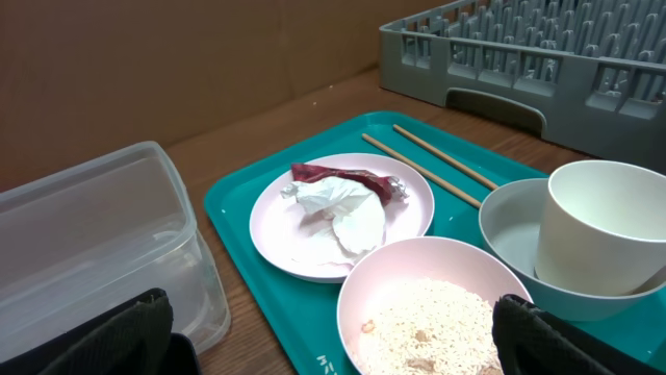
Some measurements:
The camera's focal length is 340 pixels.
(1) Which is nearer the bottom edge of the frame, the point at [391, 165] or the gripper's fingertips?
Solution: the gripper's fingertips
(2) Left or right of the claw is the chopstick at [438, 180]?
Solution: right
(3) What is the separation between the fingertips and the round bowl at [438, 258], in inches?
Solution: 7.1 in
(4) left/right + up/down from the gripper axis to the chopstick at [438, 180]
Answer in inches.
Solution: right by 4.6 in, down by 3.3 in
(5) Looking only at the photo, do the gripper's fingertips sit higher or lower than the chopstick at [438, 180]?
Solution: lower
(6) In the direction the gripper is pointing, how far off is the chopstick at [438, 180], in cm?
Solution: 26.9 cm
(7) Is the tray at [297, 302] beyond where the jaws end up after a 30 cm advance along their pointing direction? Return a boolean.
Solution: false
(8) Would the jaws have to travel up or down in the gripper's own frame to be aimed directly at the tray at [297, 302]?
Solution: down
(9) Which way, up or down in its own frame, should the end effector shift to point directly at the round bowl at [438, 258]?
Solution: down
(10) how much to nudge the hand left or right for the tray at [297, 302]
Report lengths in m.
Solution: left by 0.030 m
